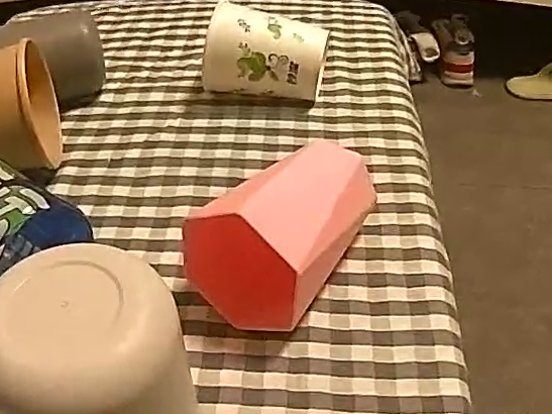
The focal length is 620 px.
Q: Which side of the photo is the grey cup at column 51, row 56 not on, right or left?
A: right
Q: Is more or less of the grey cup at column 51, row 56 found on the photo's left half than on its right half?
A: more
